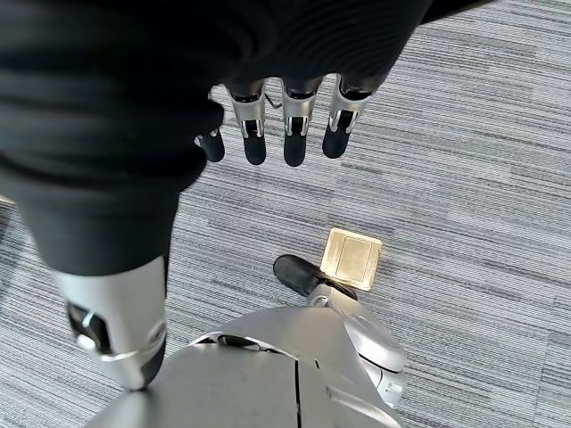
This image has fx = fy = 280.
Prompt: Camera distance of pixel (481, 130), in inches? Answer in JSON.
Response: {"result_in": 23.5}

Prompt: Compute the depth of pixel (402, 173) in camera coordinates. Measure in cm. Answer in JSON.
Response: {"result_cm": 60.2}

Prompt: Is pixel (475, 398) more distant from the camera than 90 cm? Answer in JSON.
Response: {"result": false}

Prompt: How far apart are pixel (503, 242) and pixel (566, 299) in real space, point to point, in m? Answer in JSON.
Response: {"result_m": 0.156}

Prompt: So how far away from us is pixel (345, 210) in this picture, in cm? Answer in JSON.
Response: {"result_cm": 60.5}

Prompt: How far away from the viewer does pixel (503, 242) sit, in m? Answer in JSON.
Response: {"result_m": 0.561}

